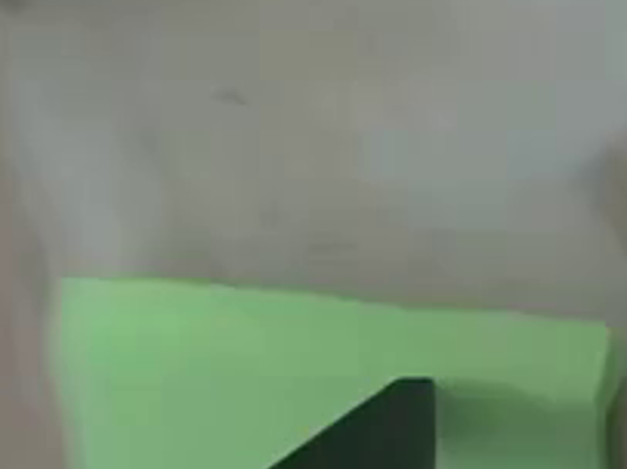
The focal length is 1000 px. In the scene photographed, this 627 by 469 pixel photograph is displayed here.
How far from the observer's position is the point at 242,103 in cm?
14.5

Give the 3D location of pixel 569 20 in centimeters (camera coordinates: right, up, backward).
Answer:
(3.2, 2.7, -12.1)

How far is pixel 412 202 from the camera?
0.429 ft

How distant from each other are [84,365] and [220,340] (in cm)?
2.3

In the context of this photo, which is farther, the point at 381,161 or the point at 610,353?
the point at 381,161

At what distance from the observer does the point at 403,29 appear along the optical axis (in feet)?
0.437

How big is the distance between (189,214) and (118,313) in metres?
0.017

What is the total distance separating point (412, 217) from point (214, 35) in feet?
0.136

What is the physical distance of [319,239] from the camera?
137 mm

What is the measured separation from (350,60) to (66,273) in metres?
0.055

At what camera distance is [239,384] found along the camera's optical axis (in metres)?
0.136

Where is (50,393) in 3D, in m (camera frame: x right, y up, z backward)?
(-0.038, -0.024, -0.159)

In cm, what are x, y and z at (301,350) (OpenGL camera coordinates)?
(-0.1, -1.5, -13.1)

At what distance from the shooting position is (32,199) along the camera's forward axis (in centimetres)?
16.3

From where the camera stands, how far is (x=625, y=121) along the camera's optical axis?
0.117 meters

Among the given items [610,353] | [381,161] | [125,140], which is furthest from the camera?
[125,140]

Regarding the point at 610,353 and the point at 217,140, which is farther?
the point at 217,140

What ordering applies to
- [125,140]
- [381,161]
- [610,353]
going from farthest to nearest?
[125,140], [381,161], [610,353]

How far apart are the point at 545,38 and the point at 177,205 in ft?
0.191

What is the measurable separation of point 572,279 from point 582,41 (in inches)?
1.16

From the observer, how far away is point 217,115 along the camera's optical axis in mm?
147

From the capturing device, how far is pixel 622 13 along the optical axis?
0.118 m
